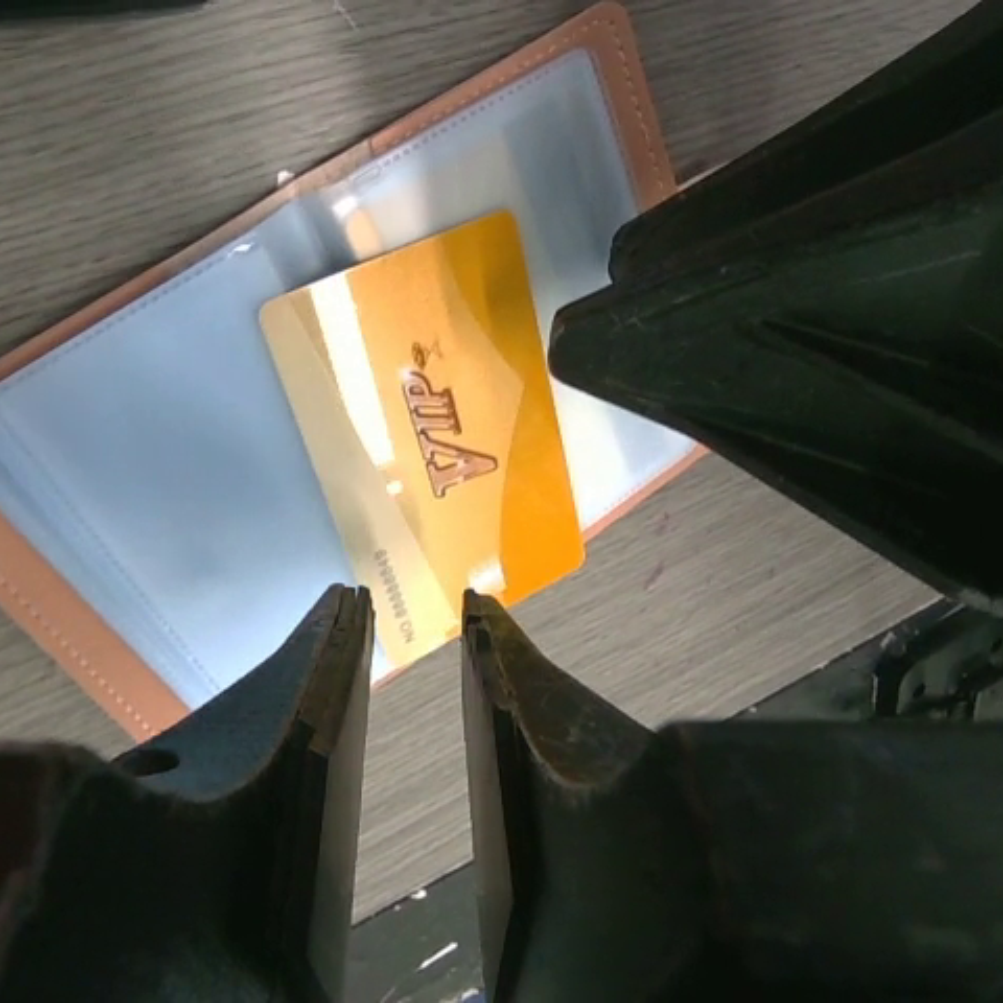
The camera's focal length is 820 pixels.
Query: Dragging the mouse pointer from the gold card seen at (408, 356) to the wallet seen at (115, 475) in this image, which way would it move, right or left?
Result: left
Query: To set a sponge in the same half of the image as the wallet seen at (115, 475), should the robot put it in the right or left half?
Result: left
